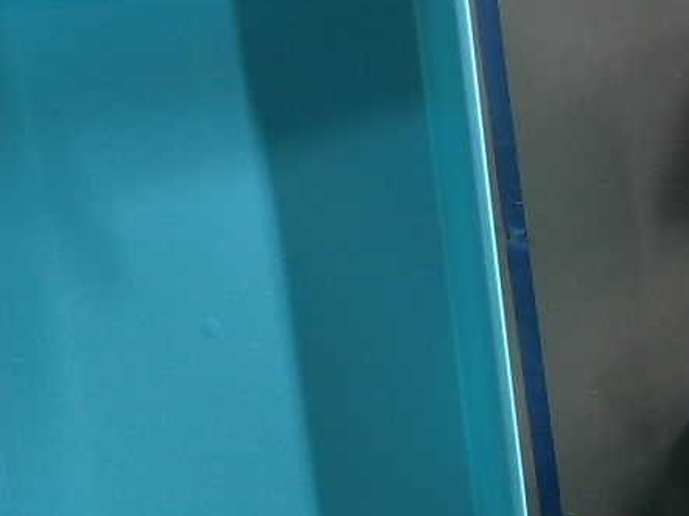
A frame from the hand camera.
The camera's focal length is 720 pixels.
- Need depth of point [230, 115] from the camera.
Options: 32.5 cm | 333.0 cm | 70.5 cm | 153.3 cm
- 32.5 cm
- Looking at this photo, what's the depth of point [6, 177]?
Options: 33.6 cm | 66.9 cm
- 33.6 cm
- camera to point [248, 353] distance pls
Options: 19.9 cm | 33.7 cm
- 33.7 cm
- Camera distance of point [304, 100]?
Options: 32.1 cm | 68.5 cm | 15.1 cm
- 32.1 cm
- Point [268, 176]: less than 26 cm from camera?
Options: No | Yes
- No
